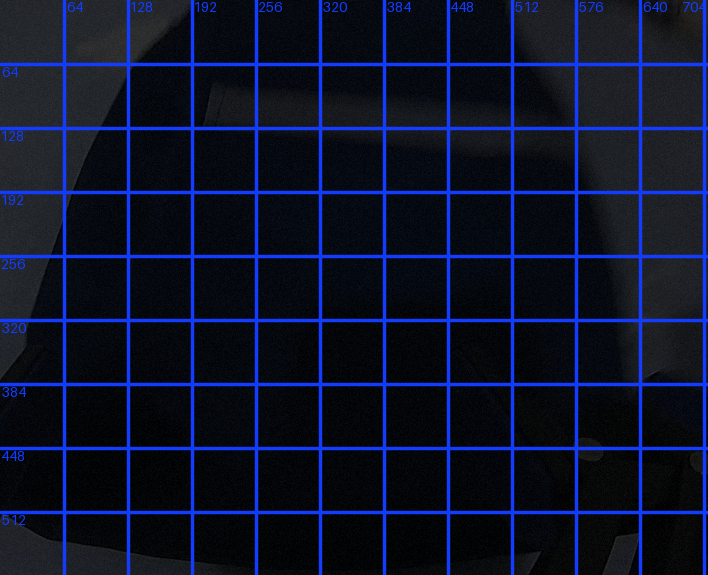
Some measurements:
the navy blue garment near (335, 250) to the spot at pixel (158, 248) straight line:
68 millimetres.
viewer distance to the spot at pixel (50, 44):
282 millimetres.
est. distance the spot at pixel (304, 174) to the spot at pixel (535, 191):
108 millimetres.
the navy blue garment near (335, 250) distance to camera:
182 millimetres.
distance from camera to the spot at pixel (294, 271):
175 millimetres.
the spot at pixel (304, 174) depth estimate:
195 millimetres.
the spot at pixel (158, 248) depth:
168 millimetres.
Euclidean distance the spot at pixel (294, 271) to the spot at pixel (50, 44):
302 millimetres.
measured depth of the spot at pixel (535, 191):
207 millimetres.
